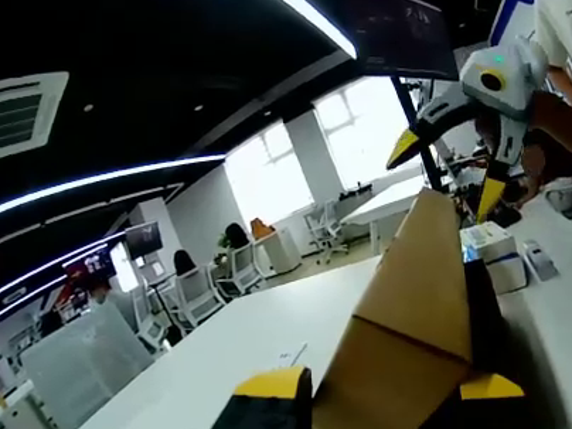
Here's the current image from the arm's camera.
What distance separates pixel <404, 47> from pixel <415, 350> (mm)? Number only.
994

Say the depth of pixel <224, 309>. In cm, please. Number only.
112.6

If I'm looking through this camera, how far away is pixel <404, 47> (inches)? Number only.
31.9

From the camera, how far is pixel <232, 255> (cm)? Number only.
333.4

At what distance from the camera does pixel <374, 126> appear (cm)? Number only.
438.4

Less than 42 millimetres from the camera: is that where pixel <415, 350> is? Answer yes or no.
No.

